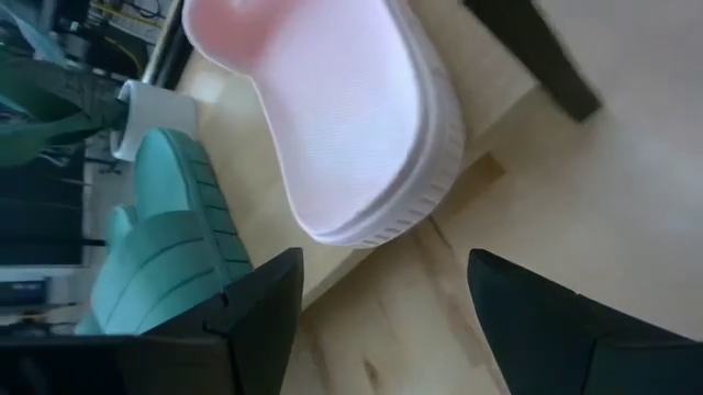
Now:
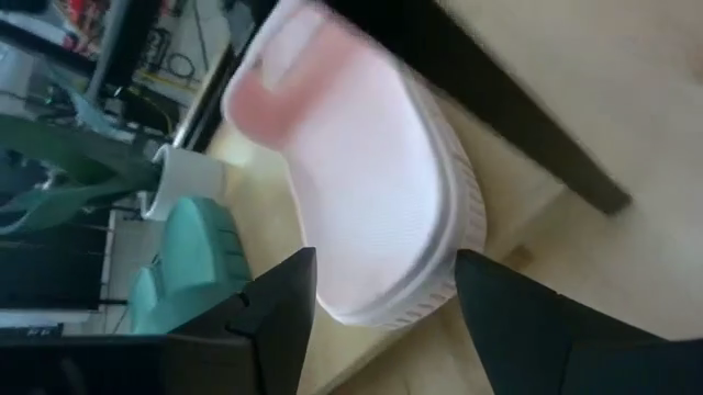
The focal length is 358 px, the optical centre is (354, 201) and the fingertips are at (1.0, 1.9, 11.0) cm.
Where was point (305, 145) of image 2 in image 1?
[277, 66]
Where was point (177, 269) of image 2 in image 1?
[151, 202]
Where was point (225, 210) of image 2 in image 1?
[198, 143]
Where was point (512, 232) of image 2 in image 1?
[481, 135]
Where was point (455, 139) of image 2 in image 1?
[433, 52]
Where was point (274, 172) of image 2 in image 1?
[247, 105]
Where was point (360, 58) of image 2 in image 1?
out of view
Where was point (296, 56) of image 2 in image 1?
out of view
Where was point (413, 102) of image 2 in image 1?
[390, 11]
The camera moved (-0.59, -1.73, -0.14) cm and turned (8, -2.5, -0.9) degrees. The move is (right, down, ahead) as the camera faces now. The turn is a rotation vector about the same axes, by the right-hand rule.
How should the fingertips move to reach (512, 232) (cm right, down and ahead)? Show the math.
Match in image 1: (481, 135)
Lens distortion: small
Without the rotation = (481, 135) rotated by (-8, 2.5, 0.9) degrees = (497, 187)
Parallax in y = 187 - 232 = -45 px
Pixels from centre = 187 - 201 = -14 px
Depth = (focal length * move down - pixels from centre * move ahead) / parallax = (358 * (-1.73) - (-14) * (-0.14)) / (-45) = (-619.34 - 1.96) / (-45) = -621.3 / (-45) = 13.8 cm
Right of the camera = (x - centre x) * depth / focal length = (512 - 354) * 13.8 / 358 = 6.1 cm
Down from the camera = (y - centre y) * depth / focal length = (232 - 201) * 13.8 / 358 = 1.2 cm
From the fingertips = (right, down, depth) - fingertips = (6.1, 1.2, 13.8) - (1.0, 1.9, 11.0) = (5.1, -0.7, 2.8) cm
If I closed now, would that point be between the fingertips? no
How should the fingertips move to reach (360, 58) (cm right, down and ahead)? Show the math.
Match in image 1: out of view, so can't triangulate
Estimated depth ≈ 17.0 cm
Right of the camera = (x - centre x) * depth / focal length = (360 - 354) * 17.0 / 358 = 0.3 cm
Down from the camera = (y - centre y) * depth / focal length = (58 - 201) * 17.0 / 358 = -6.8 cm
From the fingertips = (right, down, depth) - fingertips = (0.3, -6.8, 17.0) - (1.0, 1.9, 11.0) = (-0.7, -8.7, 6.0) cm
If I closed now, would that point be between the fingertips? no
